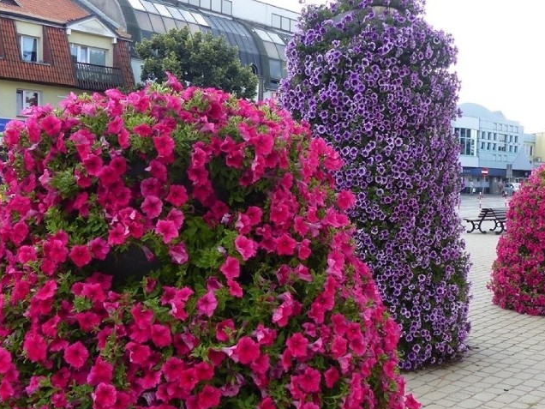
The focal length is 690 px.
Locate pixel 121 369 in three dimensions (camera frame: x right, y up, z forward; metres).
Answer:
(-0.49, -0.53, 2.25)

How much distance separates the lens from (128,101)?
105 inches

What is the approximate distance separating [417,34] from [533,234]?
3988mm

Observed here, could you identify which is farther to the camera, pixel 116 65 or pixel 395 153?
pixel 116 65

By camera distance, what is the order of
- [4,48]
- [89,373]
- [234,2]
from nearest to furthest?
1. [89,373]
2. [4,48]
3. [234,2]

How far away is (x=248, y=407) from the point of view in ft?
7.60

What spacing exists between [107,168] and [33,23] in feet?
114

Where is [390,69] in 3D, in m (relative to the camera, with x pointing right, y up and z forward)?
(0.95, 1.09, 5.61)

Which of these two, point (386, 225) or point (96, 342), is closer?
point (96, 342)

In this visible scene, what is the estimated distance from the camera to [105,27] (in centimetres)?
3659

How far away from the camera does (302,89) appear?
5833mm

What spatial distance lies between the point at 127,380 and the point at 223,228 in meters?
0.60

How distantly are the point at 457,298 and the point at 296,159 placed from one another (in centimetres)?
382

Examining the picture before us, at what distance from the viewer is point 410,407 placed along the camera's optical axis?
294 cm

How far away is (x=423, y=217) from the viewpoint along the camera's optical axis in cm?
571

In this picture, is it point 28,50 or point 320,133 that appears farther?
point 28,50

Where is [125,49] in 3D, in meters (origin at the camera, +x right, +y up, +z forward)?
(-7.89, 8.33, 37.86)

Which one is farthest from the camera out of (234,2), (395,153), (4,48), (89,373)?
(234,2)

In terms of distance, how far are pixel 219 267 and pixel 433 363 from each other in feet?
13.8

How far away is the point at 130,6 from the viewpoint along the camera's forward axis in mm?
39449

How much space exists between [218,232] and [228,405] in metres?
0.60

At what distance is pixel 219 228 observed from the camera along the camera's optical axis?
2.48 metres

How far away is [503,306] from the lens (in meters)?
9.09
